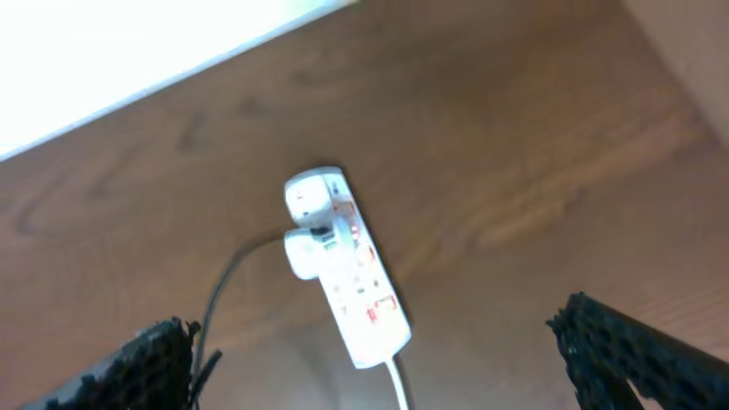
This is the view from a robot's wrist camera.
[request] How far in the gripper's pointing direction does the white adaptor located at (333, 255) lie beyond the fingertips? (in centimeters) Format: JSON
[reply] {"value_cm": 23.5}
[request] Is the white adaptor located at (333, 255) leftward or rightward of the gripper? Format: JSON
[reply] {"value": "left"}
